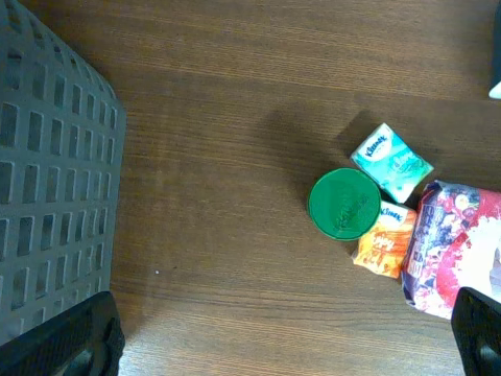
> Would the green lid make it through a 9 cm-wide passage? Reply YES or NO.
YES.
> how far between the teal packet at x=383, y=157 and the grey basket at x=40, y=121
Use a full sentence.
The distance separating the teal packet at x=383, y=157 and the grey basket at x=40, y=121 is roughly 30.6 cm.
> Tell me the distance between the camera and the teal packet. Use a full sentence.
In camera coordinates, the teal packet has a depth of 36.0 cm.
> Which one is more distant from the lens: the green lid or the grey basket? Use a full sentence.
Of the green lid and the grey basket, the one sitting further away is the green lid.
